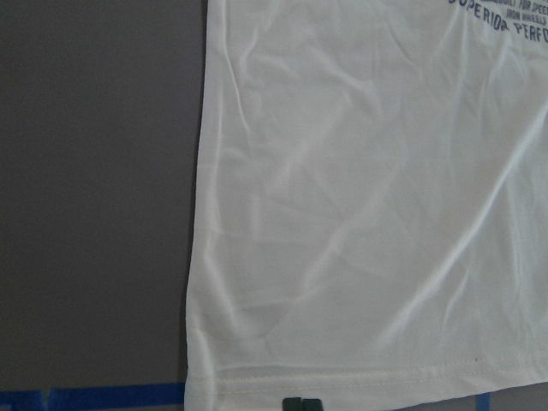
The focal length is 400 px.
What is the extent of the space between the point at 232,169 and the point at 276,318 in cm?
8.0

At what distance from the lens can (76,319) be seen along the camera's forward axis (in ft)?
0.585

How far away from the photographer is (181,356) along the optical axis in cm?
19.1

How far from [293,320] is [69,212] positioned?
4.73 inches

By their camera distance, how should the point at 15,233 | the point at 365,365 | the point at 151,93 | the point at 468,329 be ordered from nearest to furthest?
the point at 15,233
the point at 151,93
the point at 365,365
the point at 468,329

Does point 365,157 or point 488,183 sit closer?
point 365,157

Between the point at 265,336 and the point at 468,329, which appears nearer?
the point at 265,336

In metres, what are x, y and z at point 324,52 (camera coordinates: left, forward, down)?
(-0.028, 0.222, -0.087)

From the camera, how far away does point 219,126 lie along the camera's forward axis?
203 millimetres

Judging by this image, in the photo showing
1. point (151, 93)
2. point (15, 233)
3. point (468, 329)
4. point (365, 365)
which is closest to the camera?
point (15, 233)

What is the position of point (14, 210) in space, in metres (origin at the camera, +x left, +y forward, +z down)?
(0.114, 0.174, 0.001)

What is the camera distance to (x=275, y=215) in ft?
0.685

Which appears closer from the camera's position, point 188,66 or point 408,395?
point 188,66

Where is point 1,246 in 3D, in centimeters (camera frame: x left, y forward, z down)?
(11.8, 17.1, 1.7)

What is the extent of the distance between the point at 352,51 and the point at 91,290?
0.610 feet

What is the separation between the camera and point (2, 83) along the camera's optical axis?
0.575 ft

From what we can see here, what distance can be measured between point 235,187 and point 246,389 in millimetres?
100

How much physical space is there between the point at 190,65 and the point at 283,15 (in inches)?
2.34

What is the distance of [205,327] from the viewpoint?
19.4 cm

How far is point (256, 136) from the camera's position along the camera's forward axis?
0.208 meters

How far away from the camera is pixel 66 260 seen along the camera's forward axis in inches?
7.03

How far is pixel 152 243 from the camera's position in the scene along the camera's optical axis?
19.0cm
